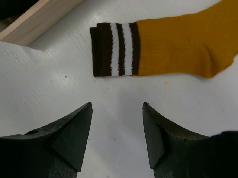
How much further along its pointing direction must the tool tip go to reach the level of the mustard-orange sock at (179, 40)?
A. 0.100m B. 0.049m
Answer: A
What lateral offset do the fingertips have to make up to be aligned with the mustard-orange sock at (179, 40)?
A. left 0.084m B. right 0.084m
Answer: B
